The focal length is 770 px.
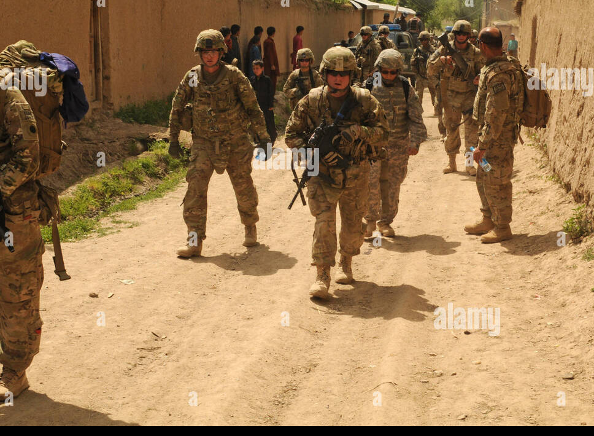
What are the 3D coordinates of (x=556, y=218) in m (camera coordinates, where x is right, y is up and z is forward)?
(2.71, -0.01, 8.07)

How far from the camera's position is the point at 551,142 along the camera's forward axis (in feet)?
32.7

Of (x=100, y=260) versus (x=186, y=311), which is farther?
(x=100, y=260)

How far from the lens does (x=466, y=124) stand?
10.4 m

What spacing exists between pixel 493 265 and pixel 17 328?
4.56 meters

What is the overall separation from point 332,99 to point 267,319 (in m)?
1.87

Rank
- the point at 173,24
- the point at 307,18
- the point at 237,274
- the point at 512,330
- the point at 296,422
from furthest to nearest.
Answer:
1. the point at 307,18
2. the point at 173,24
3. the point at 237,274
4. the point at 512,330
5. the point at 296,422

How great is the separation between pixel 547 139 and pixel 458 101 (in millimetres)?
1320

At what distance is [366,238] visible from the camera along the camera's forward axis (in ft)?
27.3

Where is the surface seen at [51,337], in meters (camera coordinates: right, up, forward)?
(-1.74, -0.85, 5.47)

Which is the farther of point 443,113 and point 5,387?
point 443,113

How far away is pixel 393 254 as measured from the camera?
7.86 m

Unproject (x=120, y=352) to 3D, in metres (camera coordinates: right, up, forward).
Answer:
(-1.21, -0.92, 5.28)

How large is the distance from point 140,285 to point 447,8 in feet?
186

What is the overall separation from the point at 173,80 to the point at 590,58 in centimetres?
899

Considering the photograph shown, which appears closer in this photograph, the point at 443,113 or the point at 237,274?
the point at 237,274

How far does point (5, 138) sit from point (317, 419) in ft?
7.77

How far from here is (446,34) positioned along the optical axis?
36.9 ft

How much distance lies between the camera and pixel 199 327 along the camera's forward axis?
19.1 feet

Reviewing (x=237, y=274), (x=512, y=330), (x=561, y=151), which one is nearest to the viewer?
(x=512, y=330)

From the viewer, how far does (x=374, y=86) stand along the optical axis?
25.8 feet

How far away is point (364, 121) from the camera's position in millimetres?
6334

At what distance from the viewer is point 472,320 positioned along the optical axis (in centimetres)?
602
